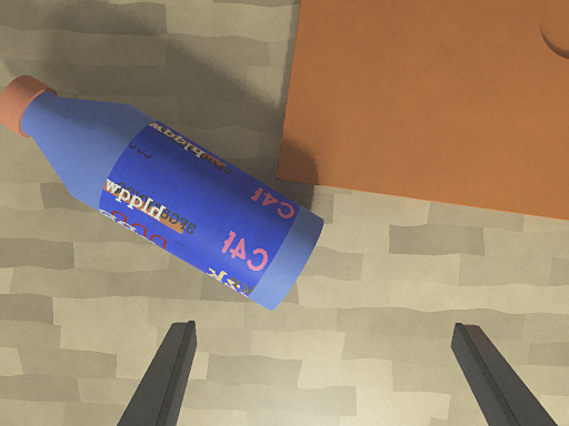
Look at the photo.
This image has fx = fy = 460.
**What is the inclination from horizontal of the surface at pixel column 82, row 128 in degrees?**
32°

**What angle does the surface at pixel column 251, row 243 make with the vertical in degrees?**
85°

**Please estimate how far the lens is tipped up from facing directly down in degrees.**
6°

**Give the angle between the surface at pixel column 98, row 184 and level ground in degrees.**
22°

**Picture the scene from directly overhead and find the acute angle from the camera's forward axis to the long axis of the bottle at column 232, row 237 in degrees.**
58°

